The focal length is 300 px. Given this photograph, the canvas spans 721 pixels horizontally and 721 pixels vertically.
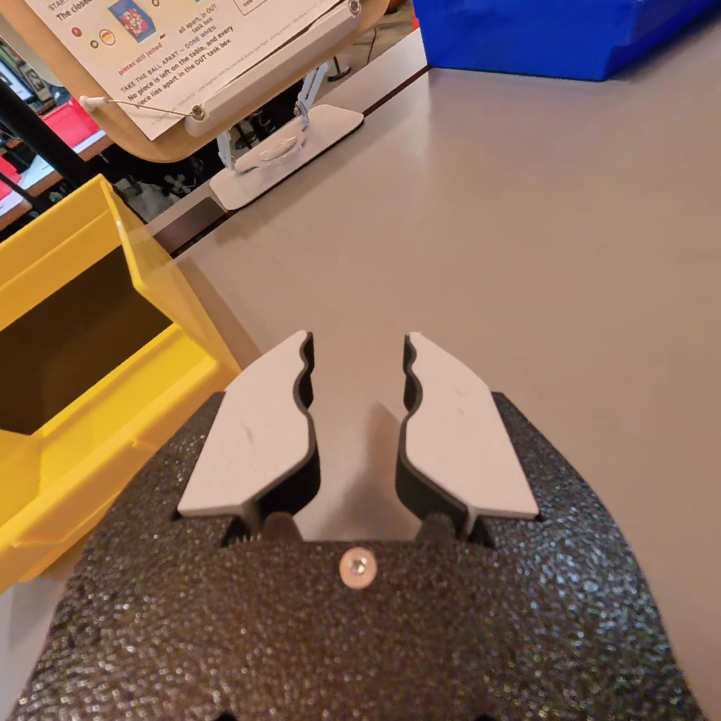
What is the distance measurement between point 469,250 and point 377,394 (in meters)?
0.13

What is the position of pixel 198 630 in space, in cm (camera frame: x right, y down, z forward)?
(-2.3, 3.8, 4.3)

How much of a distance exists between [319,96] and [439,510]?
12.133 feet

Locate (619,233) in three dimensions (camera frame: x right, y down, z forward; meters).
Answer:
(0.158, -0.078, 0.185)

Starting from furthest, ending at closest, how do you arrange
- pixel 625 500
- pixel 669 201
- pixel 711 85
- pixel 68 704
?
pixel 711 85
pixel 669 201
pixel 625 500
pixel 68 704

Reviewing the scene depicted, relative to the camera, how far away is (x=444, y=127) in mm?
326

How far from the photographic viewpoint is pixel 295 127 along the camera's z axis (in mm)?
467

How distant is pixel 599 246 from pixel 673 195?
55 millimetres

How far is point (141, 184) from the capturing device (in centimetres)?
255.7

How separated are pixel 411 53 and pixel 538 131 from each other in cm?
37.0

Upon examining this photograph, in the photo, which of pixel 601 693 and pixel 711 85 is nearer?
pixel 601 693

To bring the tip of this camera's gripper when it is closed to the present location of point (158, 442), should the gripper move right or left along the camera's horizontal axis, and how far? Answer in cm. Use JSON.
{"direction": "left", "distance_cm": 11.7}

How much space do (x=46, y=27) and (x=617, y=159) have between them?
45.6 centimetres

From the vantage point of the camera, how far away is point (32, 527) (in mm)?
159

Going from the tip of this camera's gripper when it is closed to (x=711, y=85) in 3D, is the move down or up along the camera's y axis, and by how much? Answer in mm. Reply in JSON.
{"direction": "up", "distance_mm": 191}

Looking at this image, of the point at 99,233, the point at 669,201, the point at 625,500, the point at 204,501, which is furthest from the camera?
the point at 99,233

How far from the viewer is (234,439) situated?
7.6 cm

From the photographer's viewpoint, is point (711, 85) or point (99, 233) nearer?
point (711, 85)

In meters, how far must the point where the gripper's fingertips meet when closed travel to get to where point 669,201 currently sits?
0.21

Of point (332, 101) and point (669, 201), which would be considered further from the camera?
point (332, 101)

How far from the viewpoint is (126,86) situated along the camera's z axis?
263mm

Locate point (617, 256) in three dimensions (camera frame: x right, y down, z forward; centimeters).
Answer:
(15.1, -6.1, 17.8)

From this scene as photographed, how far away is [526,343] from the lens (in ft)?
0.56

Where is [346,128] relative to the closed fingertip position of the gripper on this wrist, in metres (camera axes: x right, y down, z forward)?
(-0.018, -0.300, 0.262)

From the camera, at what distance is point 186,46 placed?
0.27m

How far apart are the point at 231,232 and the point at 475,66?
360 millimetres

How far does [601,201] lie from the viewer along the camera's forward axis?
0.664ft
